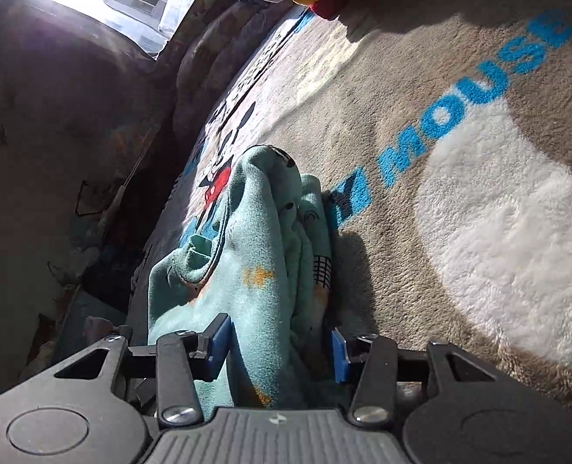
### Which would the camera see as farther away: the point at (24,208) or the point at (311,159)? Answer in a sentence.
The point at (24,208) lies farther out.

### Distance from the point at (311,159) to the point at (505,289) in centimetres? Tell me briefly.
Somewhere around 19.6 centimeters.

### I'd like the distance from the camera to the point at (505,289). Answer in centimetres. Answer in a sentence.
Its depth is about 9.2 centimeters.

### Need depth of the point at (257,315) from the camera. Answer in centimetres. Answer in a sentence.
It's about 12.0 centimeters away.

